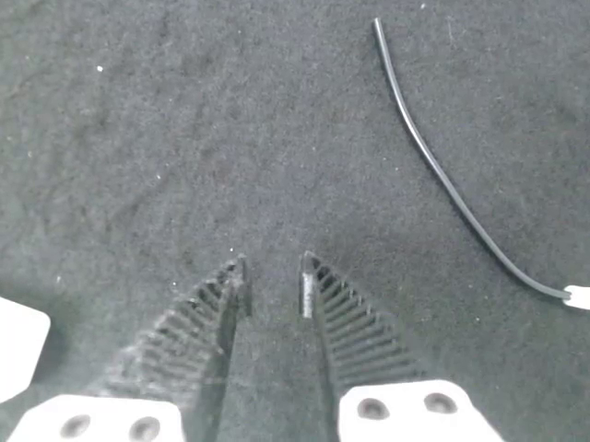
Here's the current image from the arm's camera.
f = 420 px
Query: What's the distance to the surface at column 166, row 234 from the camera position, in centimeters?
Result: 15.3 cm
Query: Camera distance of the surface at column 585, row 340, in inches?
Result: 6.0 in
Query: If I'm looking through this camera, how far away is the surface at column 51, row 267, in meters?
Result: 0.153 m
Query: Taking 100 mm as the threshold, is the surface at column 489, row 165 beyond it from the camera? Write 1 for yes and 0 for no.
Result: 1
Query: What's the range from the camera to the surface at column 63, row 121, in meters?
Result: 0.155 m
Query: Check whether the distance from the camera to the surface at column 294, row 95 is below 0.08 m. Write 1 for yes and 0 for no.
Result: 0
